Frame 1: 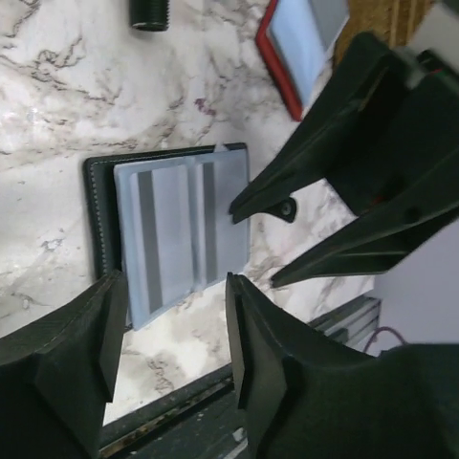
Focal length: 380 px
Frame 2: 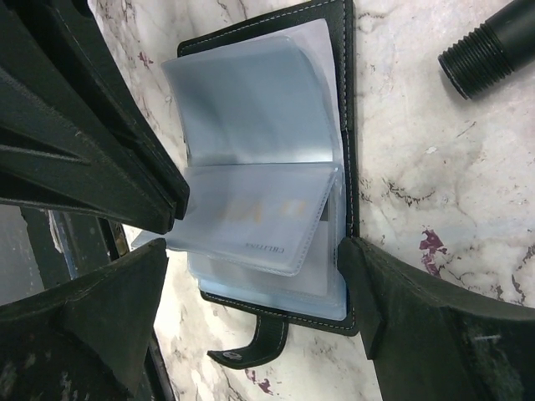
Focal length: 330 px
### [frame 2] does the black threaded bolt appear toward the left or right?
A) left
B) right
B

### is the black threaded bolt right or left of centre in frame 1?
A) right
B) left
B

